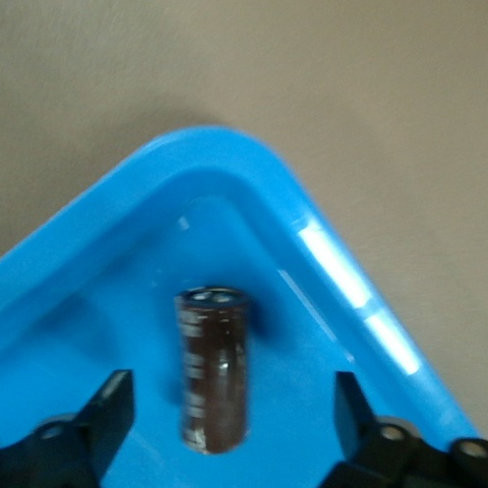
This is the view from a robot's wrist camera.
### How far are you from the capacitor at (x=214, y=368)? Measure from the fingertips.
The capacitor at (x=214, y=368) is 30 millimetres away.

